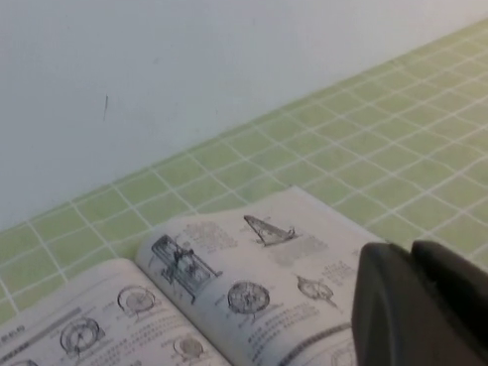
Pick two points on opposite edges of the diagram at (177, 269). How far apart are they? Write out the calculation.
Actual span ≈ 3.2 cm
Opposite edges: (168, 281), (193, 251)
Span in pixels = √((193 − 168)² + (281 − 251)²) = 39 px
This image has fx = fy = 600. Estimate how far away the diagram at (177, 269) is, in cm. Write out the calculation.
Depth = focal length × actual span / span in pixels = 600 × 3.2 / 39 = 49.2 cm
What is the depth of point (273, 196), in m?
0.614
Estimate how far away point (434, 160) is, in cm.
63.9
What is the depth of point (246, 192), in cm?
63.1
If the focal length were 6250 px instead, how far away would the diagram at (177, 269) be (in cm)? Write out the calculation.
Depth = focal length × actual span / span in pixels = 6250 × 3.2 / 39 = 512.8 cm
